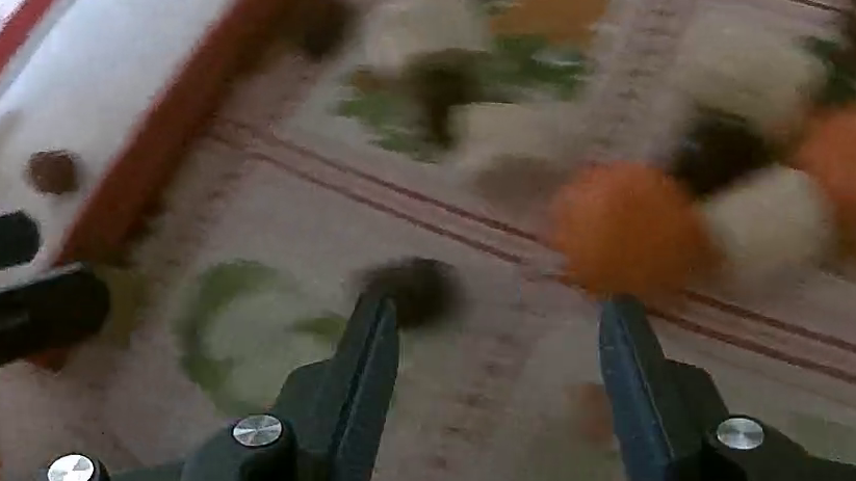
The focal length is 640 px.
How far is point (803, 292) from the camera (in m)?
0.150
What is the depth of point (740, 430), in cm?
7.6
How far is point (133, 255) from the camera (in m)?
0.211
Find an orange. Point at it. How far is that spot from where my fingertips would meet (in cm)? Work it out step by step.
Where the fingertips would meet: pixel (495, 323), depth ≈ 12.9 cm
Orange: pixel (631, 234), depth ≈ 14.3 cm
Ahead = object depth − fingertip depth = 14.3 − 12.9 = 1.4 cm
Right of the fingertips ≈ 3.1 cm
Down from the fingertips ≈ -1.7 cm
Straight-line distance = √(ahead² + right² + down²) = √(1.4² + 3.1² + (-1.7)²) = 3.8 cm
